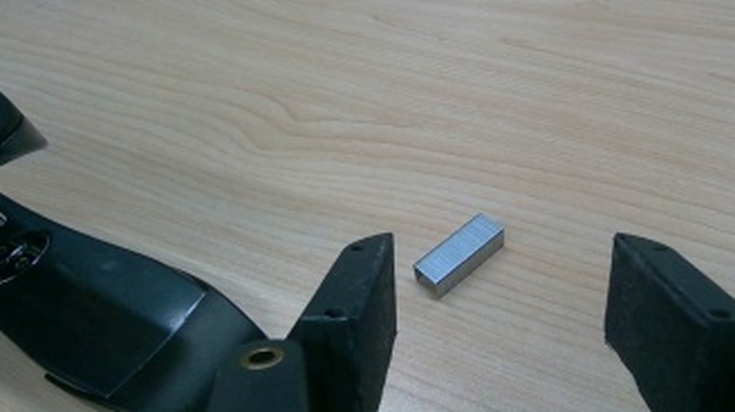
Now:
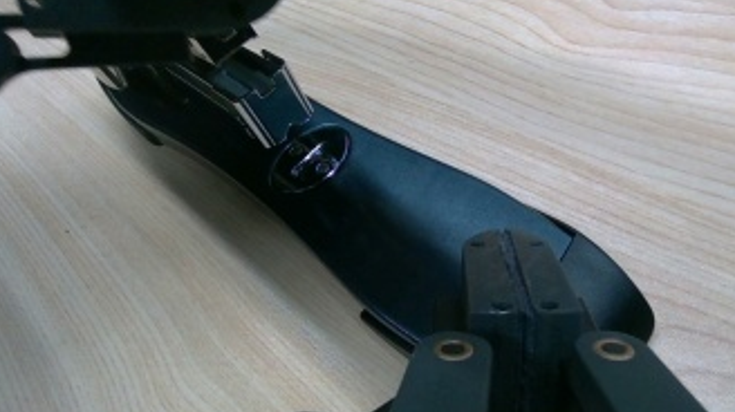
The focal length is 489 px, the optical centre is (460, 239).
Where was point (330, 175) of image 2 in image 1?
[28, 269]
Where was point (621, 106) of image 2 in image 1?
[284, 193]
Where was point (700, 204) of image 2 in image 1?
[321, 258]
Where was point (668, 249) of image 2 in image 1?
[293, 291]
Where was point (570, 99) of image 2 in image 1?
[249, 191]
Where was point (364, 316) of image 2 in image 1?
[48, 378]
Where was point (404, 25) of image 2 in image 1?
[133, 139]
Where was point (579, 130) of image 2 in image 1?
[250, 214]
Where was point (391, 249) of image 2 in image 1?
[69, 319]
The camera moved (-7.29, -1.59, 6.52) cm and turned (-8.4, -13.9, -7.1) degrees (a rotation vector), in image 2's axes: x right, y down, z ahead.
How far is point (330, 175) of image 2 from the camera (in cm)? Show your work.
Match in image 1: (28, 269)
Lens distortion: small
Corrected for the turn = (28, 269) rotated by (8.4, 13.9, 7.1) degrees = (206, 159)
Shift in x = 206 - 330 = -124 px
Pixels from centre = 206 - 460 = -254 px
Depth = (focal length × move right - pixels from centre × move ahead) / shift = (489 × (-7.29) - (-254) × 6.52) / (-124) = (-3564.81 - (-1656.08)) / (-124) = -1908.73 / (-124) = 15.4 cm
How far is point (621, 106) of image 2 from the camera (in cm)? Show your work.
Match in image 1: (284, 193)
Lens distortion: small
Corrected for the turn = (284, 193) rotated by (8.4, 13.9, 7.1) degrees = (418, 110)
Shift in x = 418 - 621 = -203 px
Pixels from centre = 418 - 460 = -42 px
Depth = (focal length × move right - pixels from centre × move ahead) / shift = (489 × (-7.29) - (-42) × 6.52) / (-203) = (-3564.81 - (-273.84)) / (-203) = -3290.97 / (-203) = 16.2 cm
